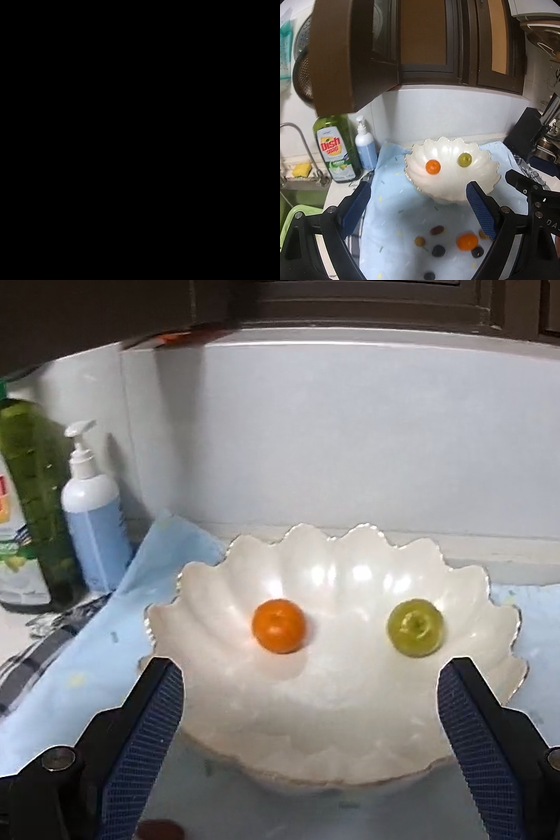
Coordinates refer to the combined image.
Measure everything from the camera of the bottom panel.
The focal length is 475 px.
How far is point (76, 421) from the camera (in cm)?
45.2
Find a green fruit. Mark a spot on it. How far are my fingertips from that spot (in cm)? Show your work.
Where the fingertips would meet: pixel (314, 665), depth: about 12.9 cm
Green fruit: pixel (413, 628), depth: about 36.8 cm
Forward = object depth - fingertip depth = 36.8 - 12.9 = 23.9 cm
Right of the fingertips: about 8.1 cm
Down from the fingertips: about 3.8 cm
Total distance = sqrt(forward^2 + right^2 + down^2) = sqrt(23.9^2 + 8.1^2 + 3.8^2) = 25.5 cm
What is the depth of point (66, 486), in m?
0.422
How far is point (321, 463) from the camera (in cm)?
44.8
